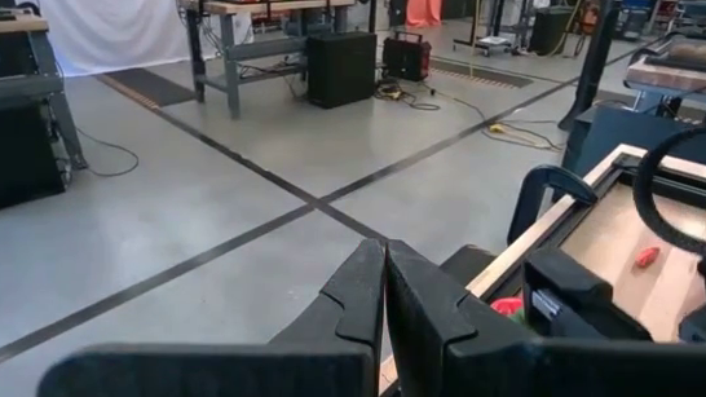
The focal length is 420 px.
Question: Please report the distance between the lens and the point at <221, 17>.
Answer: Approx. 9.8 feet.

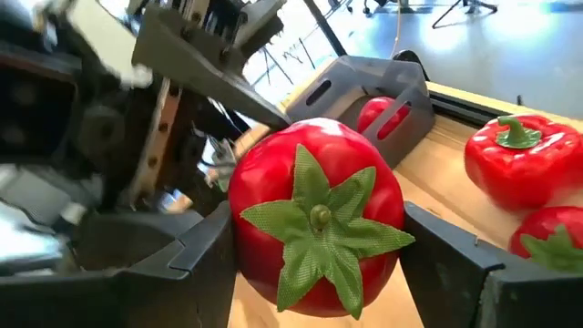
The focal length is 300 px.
Question: Please report the distance between the lens and the point at <562, 179>.
Answer: Approx. 0.7 feet.

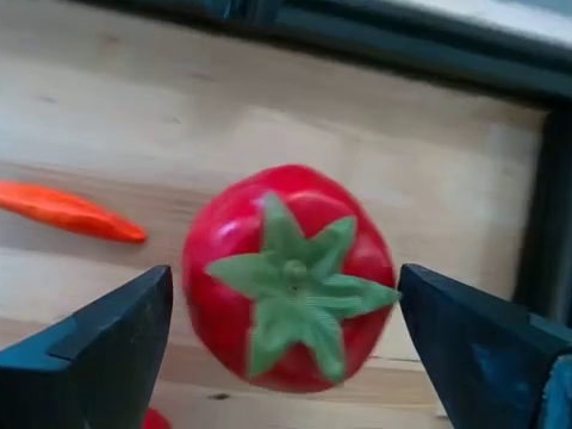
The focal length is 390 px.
Question: Please report the distance between the lens and the point at <309, 379>.
Answer: Approx. 0.3 feet.

